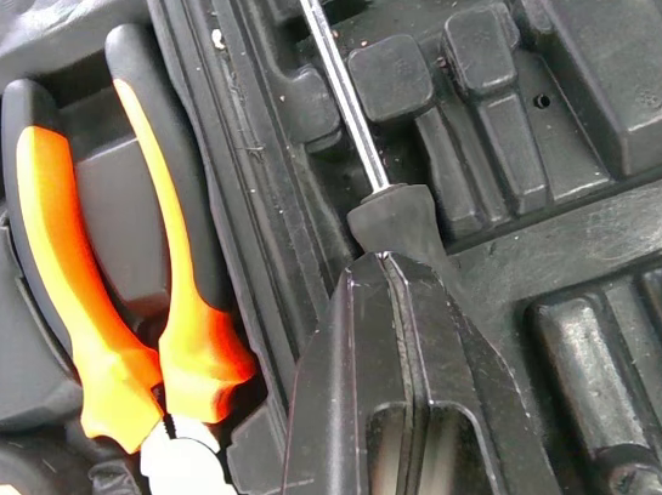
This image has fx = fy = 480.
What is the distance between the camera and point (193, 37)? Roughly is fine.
Approximately 12 centimeters
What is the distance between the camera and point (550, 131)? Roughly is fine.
Approximately 11 centimeters
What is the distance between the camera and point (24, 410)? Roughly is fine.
Approximately 13 centimeters
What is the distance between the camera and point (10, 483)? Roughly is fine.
Approximately 12 centimeters
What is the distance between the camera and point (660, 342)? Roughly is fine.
Approximately 10 centimeters
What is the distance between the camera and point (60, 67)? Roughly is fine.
Approximately 13 centimeters
